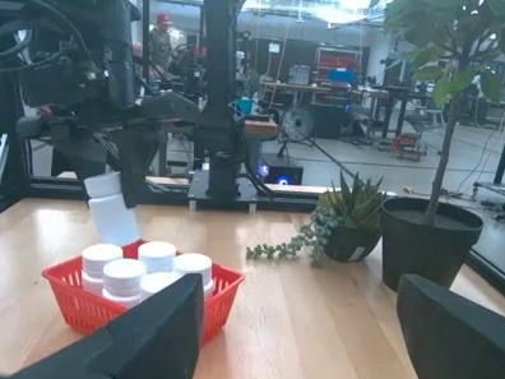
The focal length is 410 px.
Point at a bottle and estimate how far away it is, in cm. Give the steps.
Position in the image: (116, 223)
Edge pixels: (99, 175), (124, 245)
Size in the image = √((124 − 99)² + (245 − 175)²) = 74 px
Actual size ≈ 7.1 cm
Depth = focal length × actual size / size in the image = 410 × 7.1 / 74 = 39.3 cm
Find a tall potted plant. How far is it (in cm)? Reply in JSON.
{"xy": [464, 32], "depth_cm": 39.3}
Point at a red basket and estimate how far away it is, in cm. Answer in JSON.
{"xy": [88, 310], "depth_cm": 35.1}
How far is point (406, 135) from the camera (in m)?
4.514
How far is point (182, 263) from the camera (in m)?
0.363
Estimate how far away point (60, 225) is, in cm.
60.7
